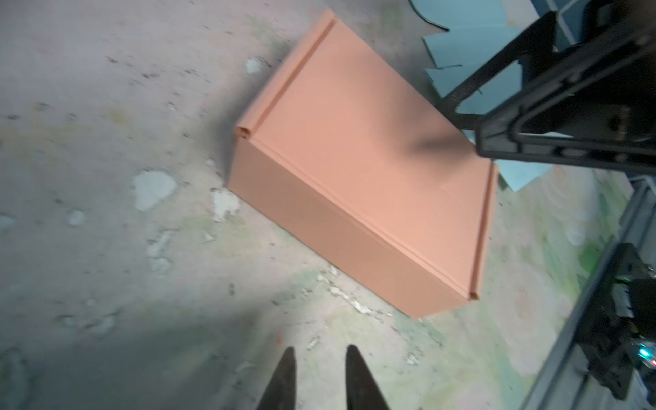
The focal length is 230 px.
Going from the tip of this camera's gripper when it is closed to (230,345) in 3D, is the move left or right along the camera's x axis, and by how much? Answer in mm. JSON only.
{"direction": "left", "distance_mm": 44}

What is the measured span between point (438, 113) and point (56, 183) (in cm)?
20.6

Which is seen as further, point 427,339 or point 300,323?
point 427,339

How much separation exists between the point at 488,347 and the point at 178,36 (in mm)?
305

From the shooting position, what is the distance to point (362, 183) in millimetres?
114

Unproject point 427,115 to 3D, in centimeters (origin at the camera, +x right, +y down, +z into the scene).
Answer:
(6.6, -6.2, 14.0)

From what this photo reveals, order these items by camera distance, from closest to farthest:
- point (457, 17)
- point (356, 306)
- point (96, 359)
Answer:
point (96, 359) → point (356, 306) → point (457, 17)

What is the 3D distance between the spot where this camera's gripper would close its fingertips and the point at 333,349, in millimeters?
47

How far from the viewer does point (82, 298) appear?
0.334 feet

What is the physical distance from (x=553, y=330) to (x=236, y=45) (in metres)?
0.357

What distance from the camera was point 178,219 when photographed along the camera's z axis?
0.122 metres

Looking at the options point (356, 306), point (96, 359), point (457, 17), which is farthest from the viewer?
point (457, 17)

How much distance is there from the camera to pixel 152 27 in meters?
0.140

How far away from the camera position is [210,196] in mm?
130

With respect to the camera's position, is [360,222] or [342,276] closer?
[360,222]

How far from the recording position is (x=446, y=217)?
0.420ft

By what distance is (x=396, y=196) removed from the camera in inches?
4.71

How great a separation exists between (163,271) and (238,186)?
5.5 centimetres

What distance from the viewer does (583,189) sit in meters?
0.310

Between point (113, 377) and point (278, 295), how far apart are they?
0.255 ft

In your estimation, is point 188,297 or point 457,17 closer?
point 188,297

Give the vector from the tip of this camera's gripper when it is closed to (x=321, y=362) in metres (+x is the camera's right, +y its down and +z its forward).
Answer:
(0.002, 0.023, 0.038)

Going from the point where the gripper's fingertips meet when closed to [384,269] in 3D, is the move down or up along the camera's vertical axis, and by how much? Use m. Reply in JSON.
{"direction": "up", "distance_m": 0.027}

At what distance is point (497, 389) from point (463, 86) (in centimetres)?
21.0

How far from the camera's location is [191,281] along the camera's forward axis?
4.64 inches

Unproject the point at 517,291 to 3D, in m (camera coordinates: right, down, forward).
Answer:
(0.184, 0.058, 0.212)

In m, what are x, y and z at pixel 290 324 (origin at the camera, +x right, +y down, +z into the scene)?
(-0.016, 0.053, 0.130)
